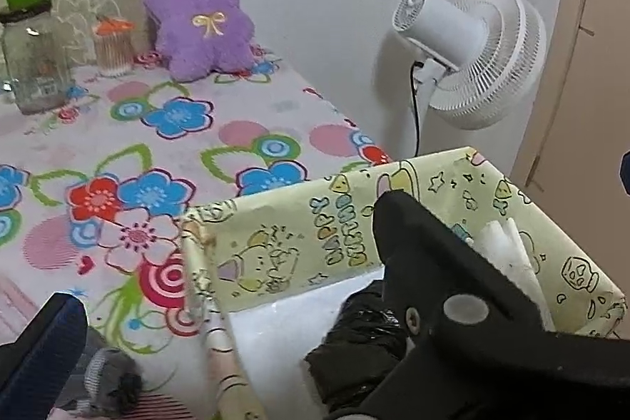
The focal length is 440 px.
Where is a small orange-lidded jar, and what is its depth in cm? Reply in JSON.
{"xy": [112, 44], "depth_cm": 56.7}
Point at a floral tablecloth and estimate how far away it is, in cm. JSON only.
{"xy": [119, 174], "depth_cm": 41.1}
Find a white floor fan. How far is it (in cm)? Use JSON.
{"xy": [476, 51], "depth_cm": 68.6}
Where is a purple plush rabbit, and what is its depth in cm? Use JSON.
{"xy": [199, 8], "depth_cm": 54.8}
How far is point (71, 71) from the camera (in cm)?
62.0
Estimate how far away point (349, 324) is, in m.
0.244
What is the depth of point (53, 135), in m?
0.470
